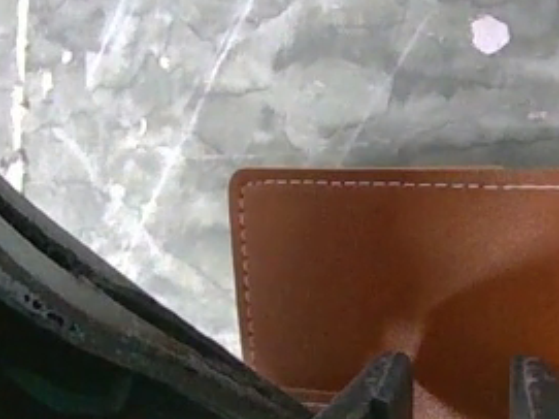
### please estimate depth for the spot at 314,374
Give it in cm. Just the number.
16.8

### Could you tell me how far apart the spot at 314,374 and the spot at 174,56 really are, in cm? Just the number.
7.6

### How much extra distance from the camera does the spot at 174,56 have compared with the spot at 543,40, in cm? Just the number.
5.1

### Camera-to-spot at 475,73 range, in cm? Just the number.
15.9

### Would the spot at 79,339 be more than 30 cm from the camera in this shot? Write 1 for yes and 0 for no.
0

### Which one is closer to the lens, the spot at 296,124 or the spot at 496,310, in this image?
spot at 496,310

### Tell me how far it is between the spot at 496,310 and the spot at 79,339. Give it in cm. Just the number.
6.7

